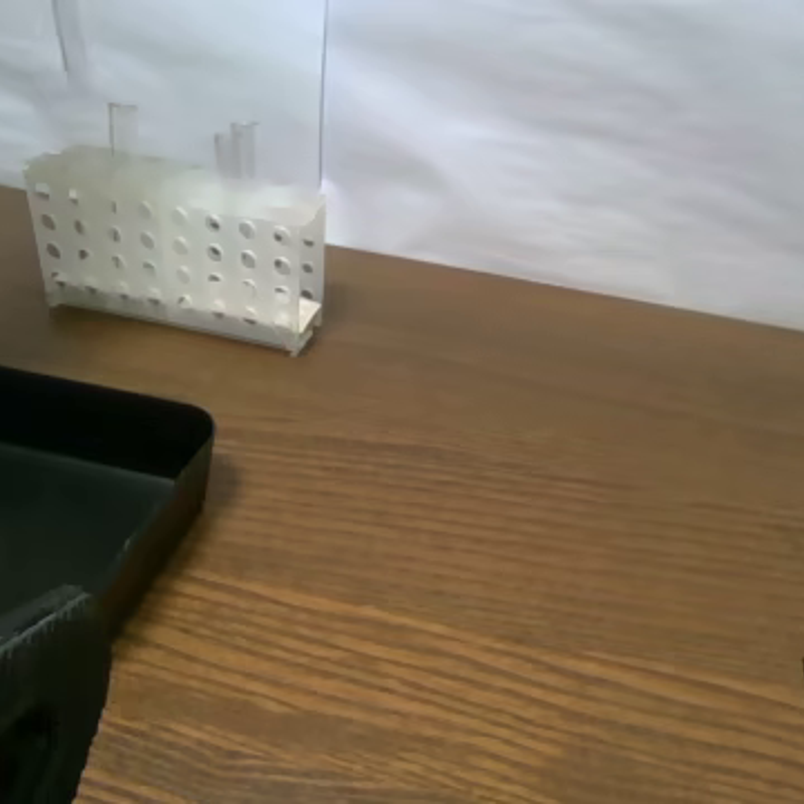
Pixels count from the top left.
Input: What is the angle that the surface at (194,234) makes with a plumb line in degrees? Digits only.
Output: 2
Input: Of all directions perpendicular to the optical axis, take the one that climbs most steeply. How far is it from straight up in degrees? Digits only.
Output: 33
